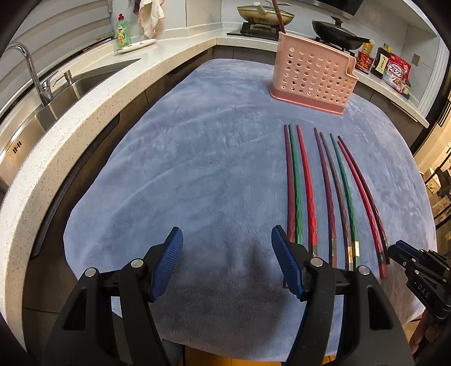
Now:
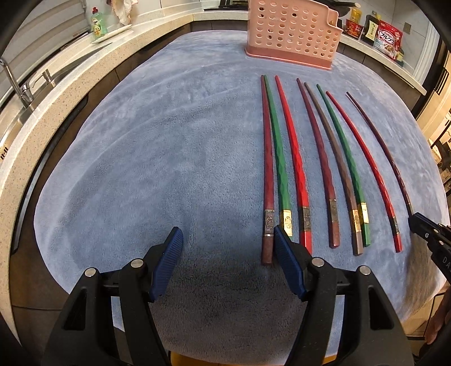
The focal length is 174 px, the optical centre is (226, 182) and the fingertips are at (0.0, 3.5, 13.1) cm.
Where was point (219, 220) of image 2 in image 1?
[253, 252]
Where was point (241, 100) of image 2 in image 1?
[269, 150]
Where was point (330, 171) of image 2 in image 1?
[334, 217]
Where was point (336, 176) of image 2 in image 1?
[338, 220]
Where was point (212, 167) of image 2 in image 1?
[249, 211]
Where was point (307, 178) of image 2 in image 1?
[317, 222]
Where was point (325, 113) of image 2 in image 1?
[335, 164]
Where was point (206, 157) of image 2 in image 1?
[244, 202]
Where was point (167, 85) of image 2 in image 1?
[203, 123]
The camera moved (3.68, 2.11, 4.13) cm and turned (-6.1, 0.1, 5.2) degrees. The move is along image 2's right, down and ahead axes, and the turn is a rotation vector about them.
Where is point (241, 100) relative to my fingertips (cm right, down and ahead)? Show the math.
Same point in image 1: (269, 150)
Lens distortion: too large to triangulate
Depth by eye ≈ 18.4 cm
Right of the camera ≈ 1.8 cm
Down from the camera ≈ -9.4 cm
From the fingertips = (right, down, depth) - fingertips = (1.8, -9.4, 18.4) - (0.0, 3.5, 13.1) = (1.8, -12.9, 5.3) cm
Between the fingers? no
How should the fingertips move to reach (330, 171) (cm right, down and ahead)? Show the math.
Same point in image 1: (334, 217)
Lens distortion: too large to triangulate
Depth by eye ≈ 13.8 cm
Right of the camera ≈ 9.5 cm
Down from the camera ≈ -1.0 cm
From the fingertips = (right, down, depth) - fingertips = (9.5, -1.0, 13.8) - (0.0, 3.5, 13.1) = (9.5, -4.5, 0.7) cm
Between the fingers? no
